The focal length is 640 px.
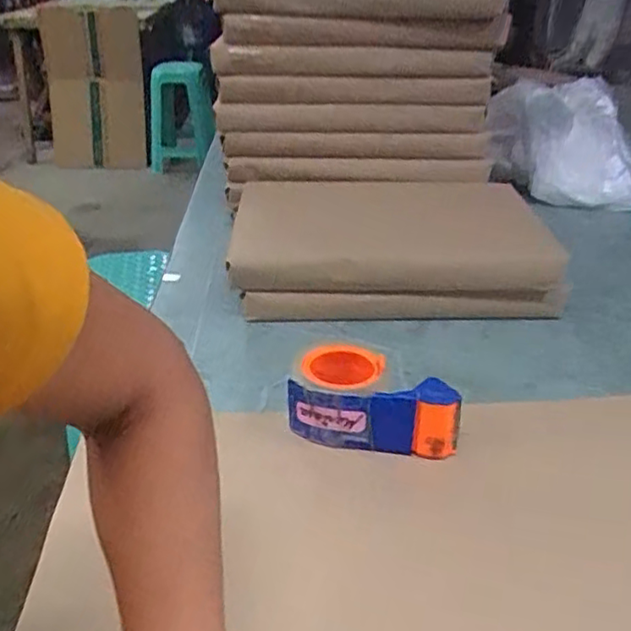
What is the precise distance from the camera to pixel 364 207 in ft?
3.585

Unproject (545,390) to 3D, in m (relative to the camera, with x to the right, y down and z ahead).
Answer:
(0.246, 0.080, 0.686)

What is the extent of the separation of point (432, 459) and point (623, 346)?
0.323 m

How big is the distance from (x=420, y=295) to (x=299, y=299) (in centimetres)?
14.9

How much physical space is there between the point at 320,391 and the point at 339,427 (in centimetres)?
3.8

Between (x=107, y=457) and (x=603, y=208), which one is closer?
(x=107, y=457)

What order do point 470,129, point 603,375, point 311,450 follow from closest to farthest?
point 311,450 < point 603,375 < point 470,129

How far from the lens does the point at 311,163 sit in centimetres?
112.0

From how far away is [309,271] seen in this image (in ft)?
2.514

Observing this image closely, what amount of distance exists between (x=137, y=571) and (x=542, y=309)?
627 mm

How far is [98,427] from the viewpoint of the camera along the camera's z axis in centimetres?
33.4

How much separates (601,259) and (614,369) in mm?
435

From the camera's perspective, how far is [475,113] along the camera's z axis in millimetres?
1086

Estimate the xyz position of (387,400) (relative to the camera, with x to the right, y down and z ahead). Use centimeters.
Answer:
(6.3, 7.4, 55.7)

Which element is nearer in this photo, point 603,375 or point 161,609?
point 161,609

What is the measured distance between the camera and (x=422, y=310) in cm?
80.5

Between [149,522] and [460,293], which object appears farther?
[460,293]

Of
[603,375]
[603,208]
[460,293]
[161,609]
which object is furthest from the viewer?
[603,208]

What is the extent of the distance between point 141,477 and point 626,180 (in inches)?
47.91

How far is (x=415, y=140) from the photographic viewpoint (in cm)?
106.4

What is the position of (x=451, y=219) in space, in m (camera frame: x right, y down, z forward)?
(0.209, -0.148, 0.989)

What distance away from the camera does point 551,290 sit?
788mm

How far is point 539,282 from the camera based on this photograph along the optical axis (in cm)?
78.7
